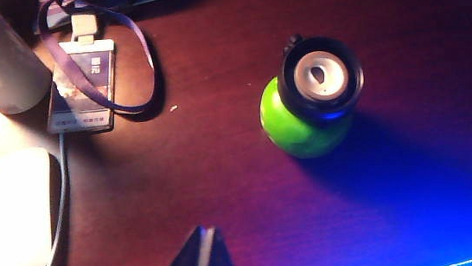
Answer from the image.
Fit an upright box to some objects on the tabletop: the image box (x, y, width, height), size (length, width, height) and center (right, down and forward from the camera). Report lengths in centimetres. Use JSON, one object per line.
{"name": "green bottle", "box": [260, 36, 104, 123], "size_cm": [7.2, 7.2, 11.6], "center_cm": [5.8, -1.8, 33.5]}

